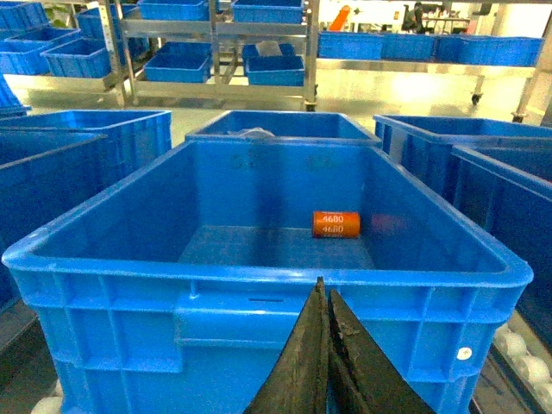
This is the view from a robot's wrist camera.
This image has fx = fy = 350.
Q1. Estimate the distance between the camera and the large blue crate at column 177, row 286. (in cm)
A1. That's 20.0 cm.

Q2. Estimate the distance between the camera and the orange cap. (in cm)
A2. That's 58.2 cm.

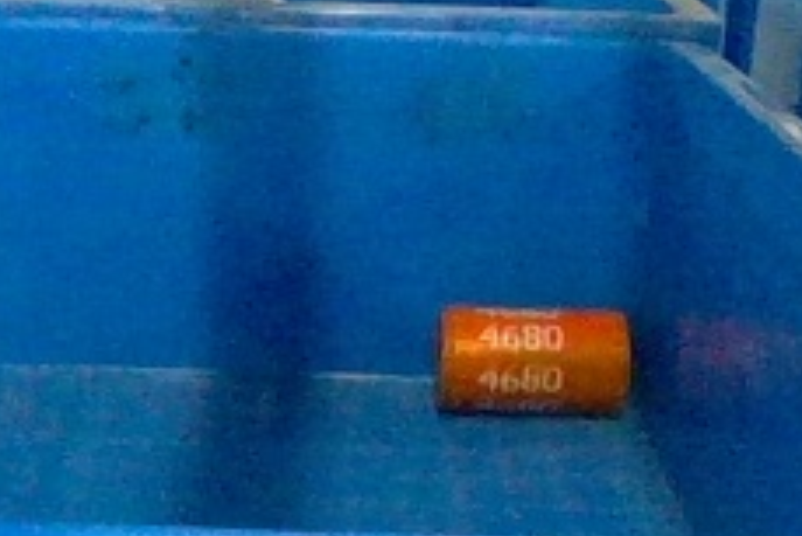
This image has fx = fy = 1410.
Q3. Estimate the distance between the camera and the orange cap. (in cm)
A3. That's 58.1 cm.

